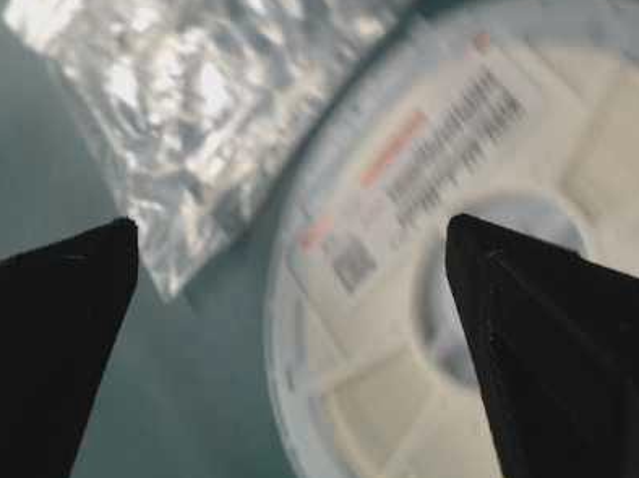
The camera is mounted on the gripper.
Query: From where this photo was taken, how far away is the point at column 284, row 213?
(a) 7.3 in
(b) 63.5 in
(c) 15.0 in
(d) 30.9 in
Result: (c) 15.0 in
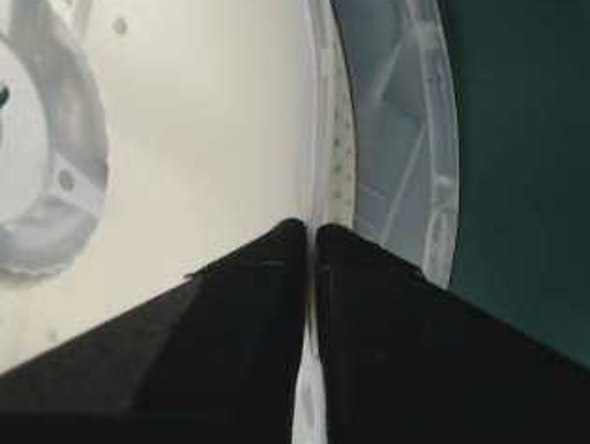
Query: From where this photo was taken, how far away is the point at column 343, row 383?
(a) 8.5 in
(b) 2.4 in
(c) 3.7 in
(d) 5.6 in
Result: (c) 3.7 in
